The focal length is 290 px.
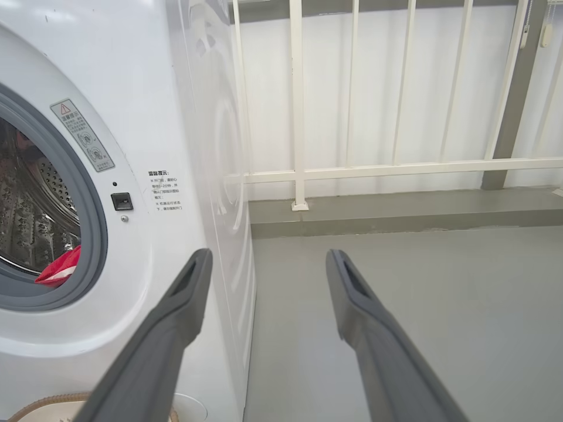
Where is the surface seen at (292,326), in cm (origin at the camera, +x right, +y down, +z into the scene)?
(2.6, 29.3, 73.1)

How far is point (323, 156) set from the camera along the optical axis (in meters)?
1.197

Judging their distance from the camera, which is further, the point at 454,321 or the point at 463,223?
the point at 463,223

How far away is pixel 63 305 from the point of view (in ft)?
1.261

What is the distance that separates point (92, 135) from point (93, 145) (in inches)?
0.46

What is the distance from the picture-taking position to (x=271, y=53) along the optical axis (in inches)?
39.74

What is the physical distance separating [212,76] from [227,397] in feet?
1.604

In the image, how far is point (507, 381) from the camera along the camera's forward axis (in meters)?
0.574

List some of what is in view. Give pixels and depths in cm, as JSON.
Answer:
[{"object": "white railing", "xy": [412, 167], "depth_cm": 115.7}]

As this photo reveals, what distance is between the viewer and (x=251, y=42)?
99.2cm

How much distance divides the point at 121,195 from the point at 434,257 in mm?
975

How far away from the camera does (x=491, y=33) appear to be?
3.466 ft

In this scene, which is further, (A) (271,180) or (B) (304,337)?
(A) (271,180)

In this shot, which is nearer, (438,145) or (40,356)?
(40,356)

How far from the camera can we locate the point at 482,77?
111.5cm

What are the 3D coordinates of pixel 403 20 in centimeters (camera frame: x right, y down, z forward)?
(42.9, -67.4, 102.0)

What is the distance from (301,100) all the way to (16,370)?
1.025 metres

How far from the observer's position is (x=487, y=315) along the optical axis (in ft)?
2.436
